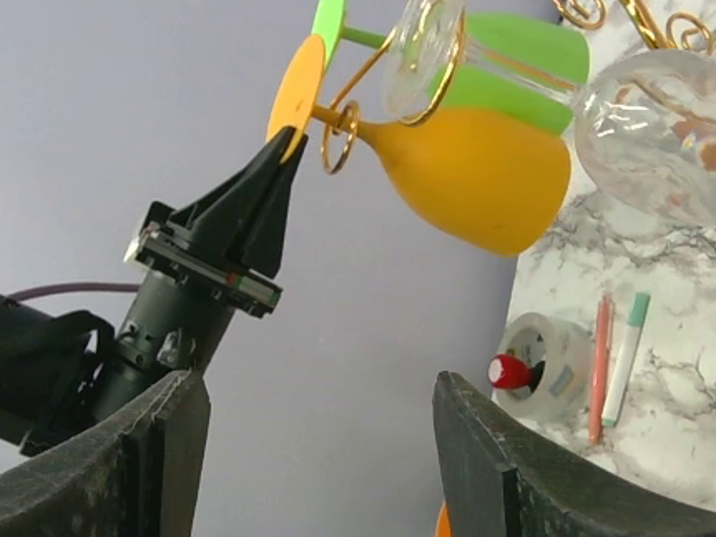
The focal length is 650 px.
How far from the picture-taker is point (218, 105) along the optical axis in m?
0.76

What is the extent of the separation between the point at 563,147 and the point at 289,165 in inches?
6.33

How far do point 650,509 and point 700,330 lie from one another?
51.1 cm

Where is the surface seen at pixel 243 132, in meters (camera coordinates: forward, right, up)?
(0.766, -0.134, 0.158)

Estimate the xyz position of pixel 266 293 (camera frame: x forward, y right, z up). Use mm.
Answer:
(361, -51, -14)

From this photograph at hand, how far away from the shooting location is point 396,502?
2.592 ft

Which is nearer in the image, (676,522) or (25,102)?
(676,522)

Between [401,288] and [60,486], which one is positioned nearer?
[60,486]

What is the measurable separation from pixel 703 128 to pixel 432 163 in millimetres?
139

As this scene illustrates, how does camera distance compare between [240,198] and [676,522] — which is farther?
[240,198]

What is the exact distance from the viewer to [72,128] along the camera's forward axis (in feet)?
2.33

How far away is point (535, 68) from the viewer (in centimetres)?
42.1

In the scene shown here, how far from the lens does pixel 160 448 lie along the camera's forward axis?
11.0cm

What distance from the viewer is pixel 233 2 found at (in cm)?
77.6

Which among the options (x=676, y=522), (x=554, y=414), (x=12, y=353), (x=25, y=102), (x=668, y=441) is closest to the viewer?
(x=676, y=522)

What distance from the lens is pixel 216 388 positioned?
73.4cm

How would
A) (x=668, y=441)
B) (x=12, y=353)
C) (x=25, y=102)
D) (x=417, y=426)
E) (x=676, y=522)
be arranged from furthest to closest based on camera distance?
(x=417, y=426), (x=25, y=102), (x=668, y=441), (x=12, y=353), (x=676, y=522)

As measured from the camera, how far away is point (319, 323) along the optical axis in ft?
2.55

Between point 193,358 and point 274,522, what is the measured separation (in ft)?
1.47

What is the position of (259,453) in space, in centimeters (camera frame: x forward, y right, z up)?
(74.4, -11.4, -21.4)

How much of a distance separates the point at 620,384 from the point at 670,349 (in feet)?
0.19

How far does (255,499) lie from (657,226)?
0.51 metres

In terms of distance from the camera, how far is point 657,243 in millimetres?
592
